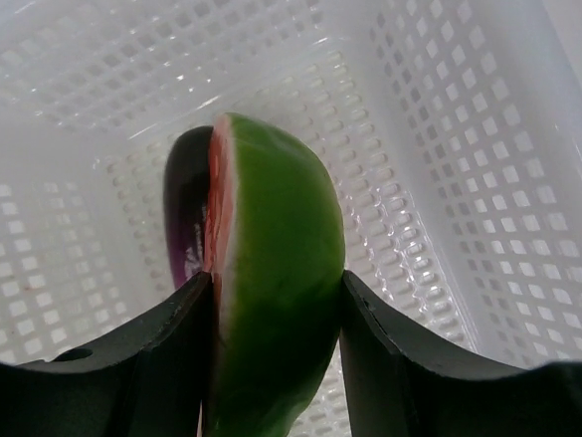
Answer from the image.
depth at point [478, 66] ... 14.4 cm
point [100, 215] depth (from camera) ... 25.2 cm
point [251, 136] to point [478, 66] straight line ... 8.9 cm
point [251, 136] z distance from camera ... 12.4 cm
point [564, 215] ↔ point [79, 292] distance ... 23.5 cm
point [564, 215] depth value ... 13.3 cm
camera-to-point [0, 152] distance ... 19.8 cm
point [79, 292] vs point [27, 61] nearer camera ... Point [27, 61]
